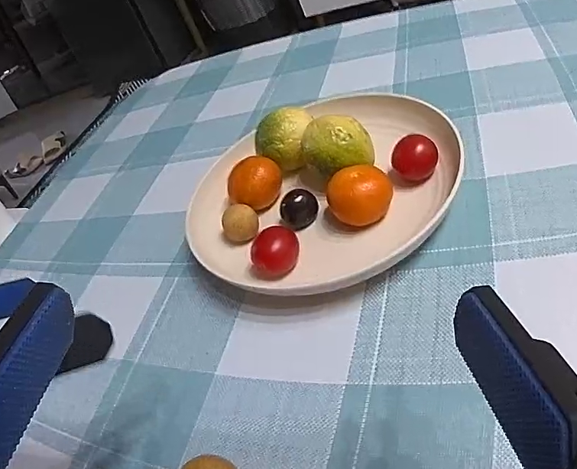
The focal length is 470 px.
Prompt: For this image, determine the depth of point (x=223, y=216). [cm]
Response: 37.4 cm

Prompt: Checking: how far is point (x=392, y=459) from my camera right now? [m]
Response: 0.221 m

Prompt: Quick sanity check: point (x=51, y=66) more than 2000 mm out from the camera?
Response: yes

